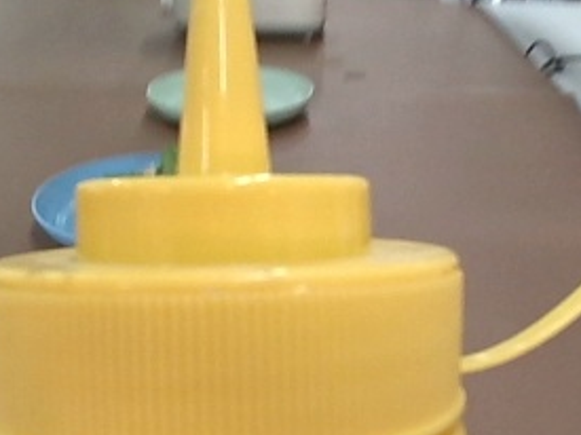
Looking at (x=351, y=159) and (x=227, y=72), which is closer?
(x=227, y=72)

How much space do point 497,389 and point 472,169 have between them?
0.38m

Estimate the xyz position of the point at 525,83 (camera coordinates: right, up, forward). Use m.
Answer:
(0.326, 0.185, 1.142)

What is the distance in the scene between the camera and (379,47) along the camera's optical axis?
1331 millimetres

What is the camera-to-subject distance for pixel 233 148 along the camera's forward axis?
0.10m

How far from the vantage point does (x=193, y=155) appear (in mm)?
110

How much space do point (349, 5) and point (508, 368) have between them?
125.0cm

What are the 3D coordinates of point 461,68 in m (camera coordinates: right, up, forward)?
(0.251, 0.216, 1.211)

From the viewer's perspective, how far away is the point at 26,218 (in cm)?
72.1

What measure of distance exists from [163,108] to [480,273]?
470 millimetres

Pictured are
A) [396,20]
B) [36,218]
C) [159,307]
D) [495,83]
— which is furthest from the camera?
[396,20]

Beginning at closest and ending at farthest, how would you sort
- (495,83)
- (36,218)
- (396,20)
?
(36,218) < (495,83) < (396,20)

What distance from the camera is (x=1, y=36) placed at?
1.37 m

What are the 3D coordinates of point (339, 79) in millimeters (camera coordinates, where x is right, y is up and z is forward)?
(68, 189, 1151)

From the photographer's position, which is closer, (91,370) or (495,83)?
(91,370)

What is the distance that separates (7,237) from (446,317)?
64.1cm

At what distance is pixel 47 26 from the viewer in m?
1.44

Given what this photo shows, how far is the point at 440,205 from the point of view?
0.75 metres

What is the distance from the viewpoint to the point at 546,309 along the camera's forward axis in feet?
1.91

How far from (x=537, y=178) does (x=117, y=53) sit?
70.5 centimetres

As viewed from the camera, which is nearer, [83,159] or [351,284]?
[351,284]

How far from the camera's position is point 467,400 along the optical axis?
0.50 meters

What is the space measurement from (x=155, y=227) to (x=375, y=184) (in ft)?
2.34
